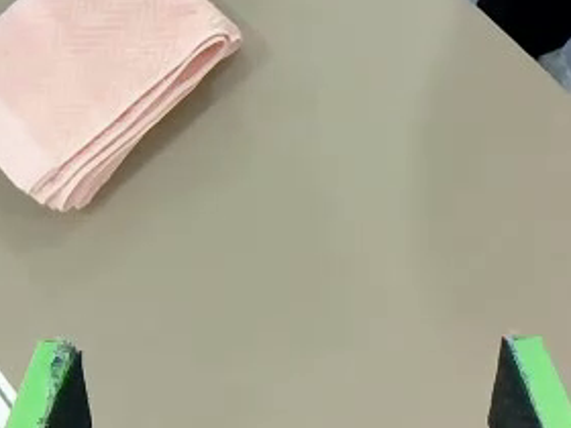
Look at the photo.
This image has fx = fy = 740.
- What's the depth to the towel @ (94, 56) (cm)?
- That's 66.3 centimetres.
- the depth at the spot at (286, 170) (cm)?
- 69.3 centimetres or so.
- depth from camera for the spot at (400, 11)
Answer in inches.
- Estimated at 28.6 inches.
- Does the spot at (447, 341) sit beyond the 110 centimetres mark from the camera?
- nope
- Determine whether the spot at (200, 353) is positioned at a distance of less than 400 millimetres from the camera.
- nope
